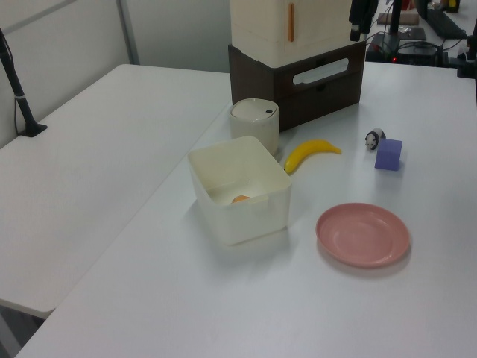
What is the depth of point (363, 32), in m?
1.105
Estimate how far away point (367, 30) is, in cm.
109.9
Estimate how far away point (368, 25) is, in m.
1.093
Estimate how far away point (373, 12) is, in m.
1.072
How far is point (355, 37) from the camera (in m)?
1.021
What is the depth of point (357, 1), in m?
0.974
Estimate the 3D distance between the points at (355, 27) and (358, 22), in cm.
2.4
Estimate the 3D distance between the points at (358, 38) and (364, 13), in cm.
5.5
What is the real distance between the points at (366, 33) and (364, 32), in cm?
0.6
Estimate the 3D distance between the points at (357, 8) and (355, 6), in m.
0.006
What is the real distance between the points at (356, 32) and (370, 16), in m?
0.102
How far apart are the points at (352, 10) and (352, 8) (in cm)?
0.5
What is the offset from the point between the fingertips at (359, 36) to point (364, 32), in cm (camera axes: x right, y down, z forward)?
1.9, -2.1, 3.2
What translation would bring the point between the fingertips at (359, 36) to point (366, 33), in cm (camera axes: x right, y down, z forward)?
2.4, -1.9, 3.1
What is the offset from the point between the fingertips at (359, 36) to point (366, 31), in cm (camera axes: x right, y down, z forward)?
2.4, -2.2, 2.9
